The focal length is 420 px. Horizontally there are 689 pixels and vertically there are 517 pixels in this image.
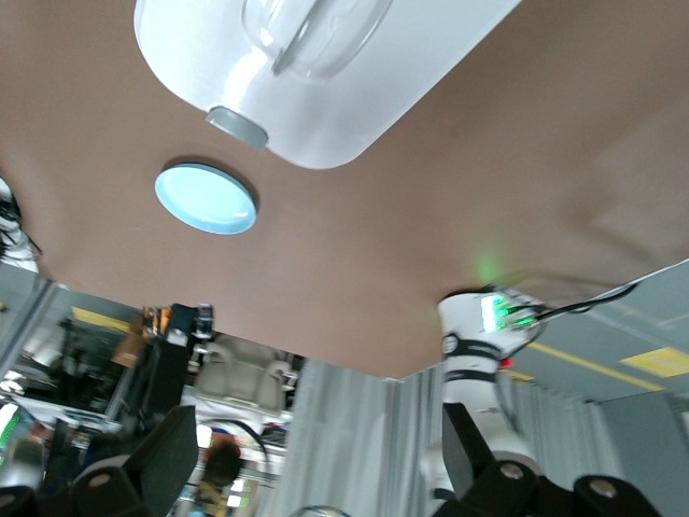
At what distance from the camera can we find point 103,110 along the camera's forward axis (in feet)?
2.123

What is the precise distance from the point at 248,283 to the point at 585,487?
101.6cm

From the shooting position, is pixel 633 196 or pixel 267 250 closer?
pixel 633 196

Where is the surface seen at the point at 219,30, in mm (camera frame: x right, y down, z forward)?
(-108, -194, 349)

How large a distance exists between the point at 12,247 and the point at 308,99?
1080 mm

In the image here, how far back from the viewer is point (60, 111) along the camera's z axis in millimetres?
660

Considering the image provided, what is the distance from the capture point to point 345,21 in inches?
12.99

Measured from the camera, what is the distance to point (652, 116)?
1.731 ft

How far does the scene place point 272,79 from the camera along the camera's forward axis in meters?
0.382

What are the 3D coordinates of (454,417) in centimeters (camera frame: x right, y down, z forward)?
(3.5, 5.1, 13.4)

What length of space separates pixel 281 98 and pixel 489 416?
2.118 feet

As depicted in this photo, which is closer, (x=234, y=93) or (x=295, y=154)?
(x=234, y=93)

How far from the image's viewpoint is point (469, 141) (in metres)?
0.598

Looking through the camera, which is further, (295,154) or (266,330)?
(266,330)

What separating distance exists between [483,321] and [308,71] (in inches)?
26.91

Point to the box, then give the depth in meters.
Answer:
[313,65], 0.366 meters

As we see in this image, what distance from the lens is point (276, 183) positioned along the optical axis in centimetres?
73.2

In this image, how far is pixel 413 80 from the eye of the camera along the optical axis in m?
0.368
